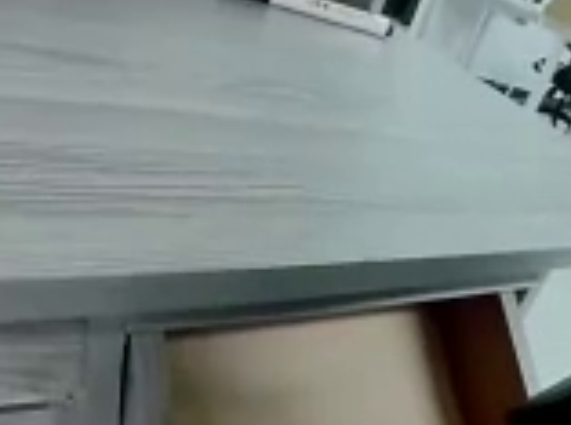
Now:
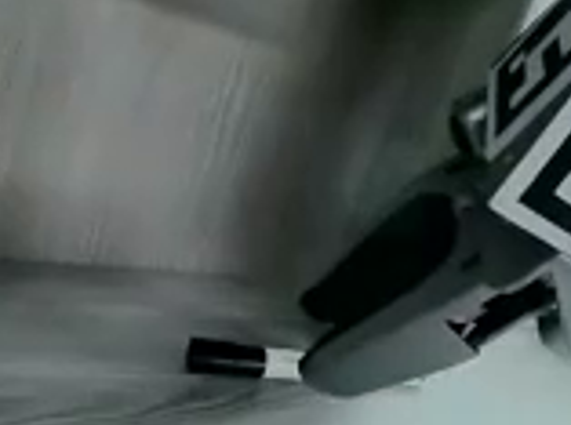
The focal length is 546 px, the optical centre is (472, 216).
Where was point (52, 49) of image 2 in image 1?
out of view
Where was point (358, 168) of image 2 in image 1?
out of view
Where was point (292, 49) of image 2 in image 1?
out of view
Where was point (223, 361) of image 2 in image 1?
out of view
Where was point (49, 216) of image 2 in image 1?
out of view
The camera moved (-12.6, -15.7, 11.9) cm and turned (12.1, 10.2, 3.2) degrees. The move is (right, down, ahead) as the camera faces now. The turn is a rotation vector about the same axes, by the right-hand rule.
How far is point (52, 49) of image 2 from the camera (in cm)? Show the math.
Same point in image 1: out of view, so can't triangulate
Estimated depth ≈ 23.5 cm
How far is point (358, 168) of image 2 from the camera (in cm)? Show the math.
Same point in image 1: out of view, so can't triangulate
Estimated depth ≈ 36.4 cm
